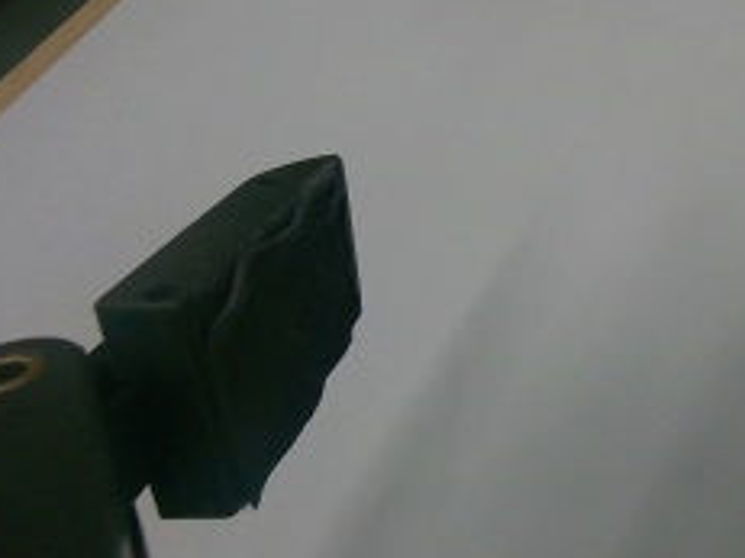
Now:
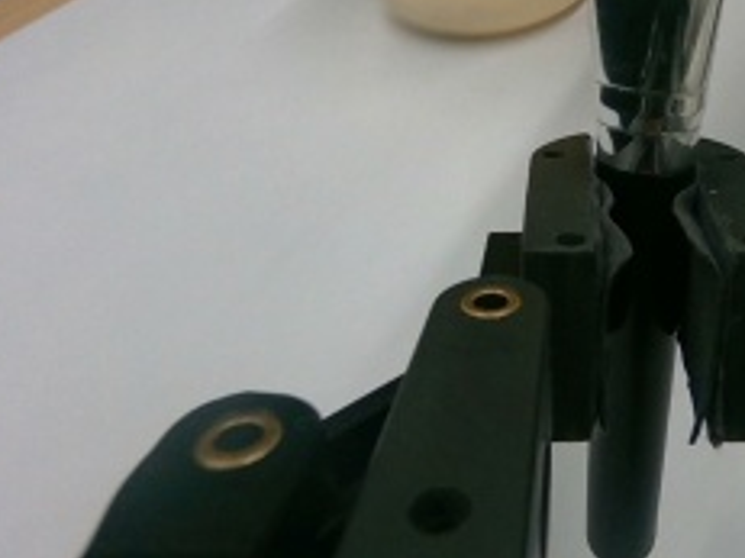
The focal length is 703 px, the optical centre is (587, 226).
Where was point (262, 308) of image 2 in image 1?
[478, 42]
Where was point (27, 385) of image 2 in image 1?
[308, 122]
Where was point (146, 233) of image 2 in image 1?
[376, 6]
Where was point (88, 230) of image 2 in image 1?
[331, 13]
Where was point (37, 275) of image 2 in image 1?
[300, 50]
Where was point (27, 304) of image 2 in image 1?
[297, 70]
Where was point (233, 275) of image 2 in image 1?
[450, 23]
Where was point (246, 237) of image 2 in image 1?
out of view
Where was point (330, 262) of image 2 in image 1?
[531, 0]
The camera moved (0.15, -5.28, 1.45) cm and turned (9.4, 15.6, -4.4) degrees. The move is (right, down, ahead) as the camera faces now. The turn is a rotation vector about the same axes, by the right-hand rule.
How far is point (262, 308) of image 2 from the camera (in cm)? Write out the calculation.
In image 1: (478, 42)
Lens distortion: small
With the camera's turn undone = (478, 42) rotated by (-9.4, -15.6, 4.4) degrees = (286, 136)
Shift in y = 136 - 308 = -172 px
Pixels from centre = 136 - 226 = -90 px
Depth = (focal length * move down - pixels from centre * move ahead) / shift = (703 * (-5.28) - (-90) * 1.45) / (-172) = (-3711.84 - (-130.5)) / (-172) = -3581.34 / (-172) = 20.8 cm
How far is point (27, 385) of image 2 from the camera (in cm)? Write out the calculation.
In image 1: (308, 122)
Lens distortion: small
With the camera's turn undone = (308, 122) rotated by (-9.4, -15.6, 4.4) degrees = (65, 199)
Shift in y = 199 - 385 = -186 px
Pixels from centre = 199 - 226 = -27 px
Depth = (focal length * move down - pixels from centre * move ahead) / shift = (703 * (-5.28) - (-27) * 1.45) / (-186) = (-3711.84 - (-39.15)) / (-186) = -3672.69 / (-186) = 19.7 cm
